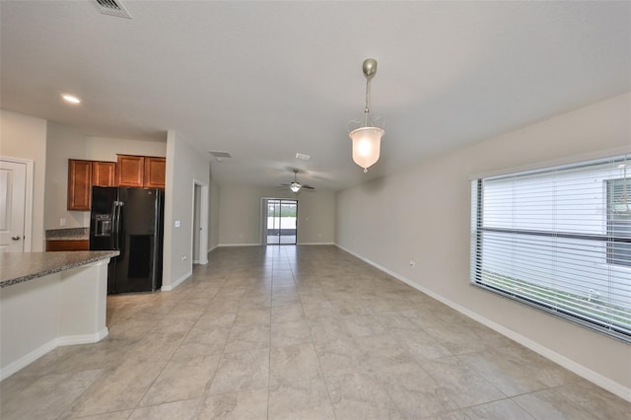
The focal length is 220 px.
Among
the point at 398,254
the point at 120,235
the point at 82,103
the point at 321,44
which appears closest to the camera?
the point at 321,44

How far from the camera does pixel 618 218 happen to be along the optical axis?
5.92 ft

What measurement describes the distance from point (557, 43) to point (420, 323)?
2899mm

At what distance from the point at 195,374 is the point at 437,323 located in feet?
9.07

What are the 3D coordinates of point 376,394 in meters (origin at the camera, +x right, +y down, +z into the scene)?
(0.47, 1.42, 1.68)

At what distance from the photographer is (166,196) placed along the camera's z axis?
12.1ft

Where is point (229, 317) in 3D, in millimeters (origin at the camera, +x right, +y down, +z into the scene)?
(-1136, 1421, 2865)

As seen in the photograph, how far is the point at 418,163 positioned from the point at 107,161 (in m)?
5.85

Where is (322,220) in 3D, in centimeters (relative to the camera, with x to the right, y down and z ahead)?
(34, 48, 1003)

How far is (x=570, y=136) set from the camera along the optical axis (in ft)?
6.86

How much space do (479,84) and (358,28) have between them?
3.91 feet

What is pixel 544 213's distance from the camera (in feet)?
7.52

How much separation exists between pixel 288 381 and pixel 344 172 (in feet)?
15.3

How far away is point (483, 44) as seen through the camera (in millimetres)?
1451

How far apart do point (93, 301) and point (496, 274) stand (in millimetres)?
4585

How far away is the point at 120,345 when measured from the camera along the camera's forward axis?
2.21 metres

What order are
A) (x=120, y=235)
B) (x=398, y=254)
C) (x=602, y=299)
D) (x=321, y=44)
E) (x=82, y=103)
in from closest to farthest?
(x=321, y=44)
(x=602, y=299)
(x=82, y=103)
(x=120, y=235)
(x=398, y=254)

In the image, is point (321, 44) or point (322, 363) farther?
point (322, 363)

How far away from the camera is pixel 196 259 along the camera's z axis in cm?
590

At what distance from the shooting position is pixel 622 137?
1.79 metres

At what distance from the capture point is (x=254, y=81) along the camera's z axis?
2.06 m

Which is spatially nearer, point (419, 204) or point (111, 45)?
point (111, 45)

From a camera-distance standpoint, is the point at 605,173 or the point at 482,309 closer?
the point at 605,173
